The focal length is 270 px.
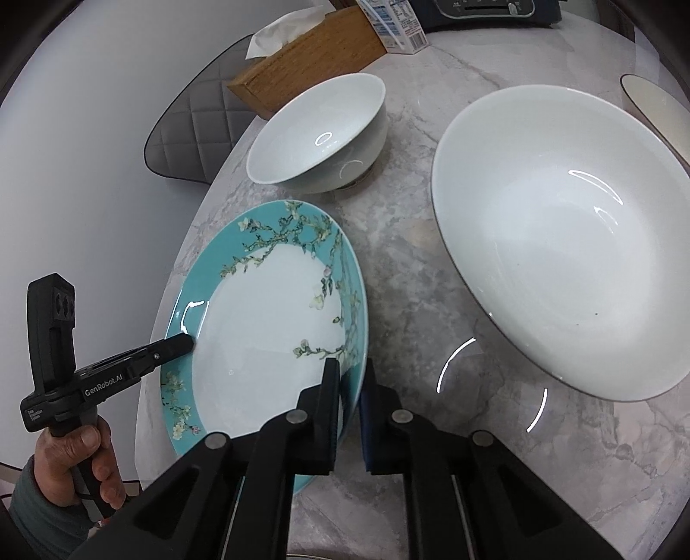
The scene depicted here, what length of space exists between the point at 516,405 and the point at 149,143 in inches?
33.16

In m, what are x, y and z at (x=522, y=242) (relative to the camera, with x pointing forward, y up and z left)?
(0.124, 0.032, -0.101)

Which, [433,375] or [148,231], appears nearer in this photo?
[433,375]

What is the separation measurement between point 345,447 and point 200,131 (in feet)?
2.512

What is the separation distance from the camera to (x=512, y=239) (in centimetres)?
12.7

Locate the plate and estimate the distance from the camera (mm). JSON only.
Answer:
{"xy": [268, 318], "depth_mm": 185}

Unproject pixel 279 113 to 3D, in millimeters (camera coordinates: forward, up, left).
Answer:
(187, 163, 59)

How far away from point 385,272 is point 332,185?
0.228 feet

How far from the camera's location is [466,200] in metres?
0.100

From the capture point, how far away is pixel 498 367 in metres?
0.115

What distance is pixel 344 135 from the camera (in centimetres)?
19.6

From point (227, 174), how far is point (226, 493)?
40.2 centimetres

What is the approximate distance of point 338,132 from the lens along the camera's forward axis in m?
0.196

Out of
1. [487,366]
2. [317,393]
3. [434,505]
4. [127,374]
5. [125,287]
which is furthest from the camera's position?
[125,287]

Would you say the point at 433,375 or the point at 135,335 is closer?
the point at 433,375

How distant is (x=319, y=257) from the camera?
17.4 cm

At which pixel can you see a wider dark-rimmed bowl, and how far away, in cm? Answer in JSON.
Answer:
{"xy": [560, 241], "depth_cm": 11.2}

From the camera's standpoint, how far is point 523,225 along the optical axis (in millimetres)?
126

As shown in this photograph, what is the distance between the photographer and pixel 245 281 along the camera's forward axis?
0.210m
